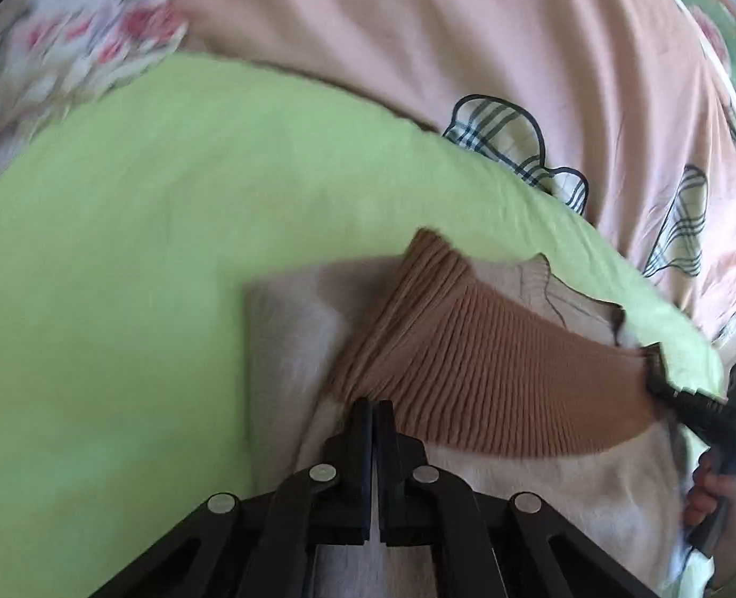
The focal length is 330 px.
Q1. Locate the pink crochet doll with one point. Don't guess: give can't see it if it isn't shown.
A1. can't see it

Q2. Compare the depth of the spot at column 522, row 276 and the spot at column 479, row 377; which is closer to the camera? Answer in a sentence.
A2. Between the spot at column 522, row 276 and the spot at column 479, row 377, the lens is nearest to the spot at column 479, row 377.

